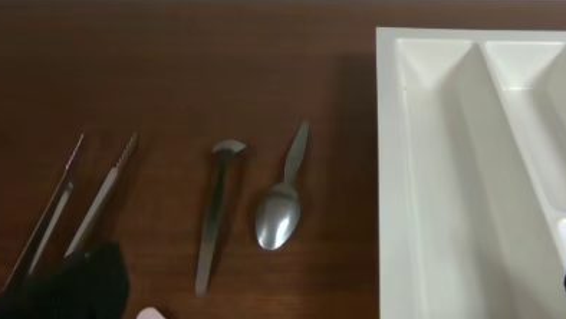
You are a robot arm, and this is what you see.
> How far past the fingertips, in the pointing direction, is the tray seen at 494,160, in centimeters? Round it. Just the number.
21
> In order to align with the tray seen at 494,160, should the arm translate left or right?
right
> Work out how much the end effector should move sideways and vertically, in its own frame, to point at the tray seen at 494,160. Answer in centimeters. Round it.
10 to the right and 12 down
